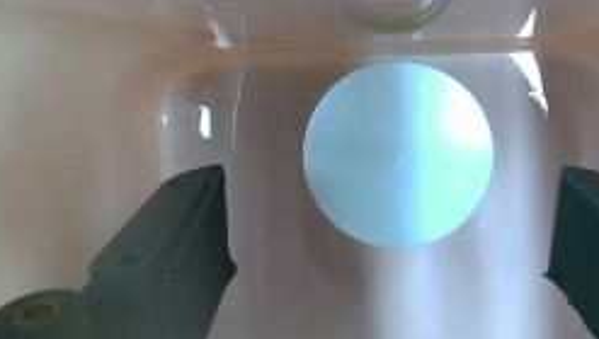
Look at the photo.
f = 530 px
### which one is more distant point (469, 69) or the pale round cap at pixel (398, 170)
In this photo, of point (469, 69) and the pale round cap at pixel (398, 170), the more distant one is point (469, 69).

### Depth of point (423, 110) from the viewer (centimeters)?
Looking through the camera, point (423, 110) is about 10.6 centimeters away.

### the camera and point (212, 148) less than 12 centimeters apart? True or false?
False

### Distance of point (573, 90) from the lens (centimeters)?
In camera coordinates, point (573, 90) has a depth of 15.5 centimeters.

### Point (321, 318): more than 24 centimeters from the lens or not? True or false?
False

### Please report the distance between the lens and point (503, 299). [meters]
The z-distance from the camera to point (503, 299) is 0.168 meters.

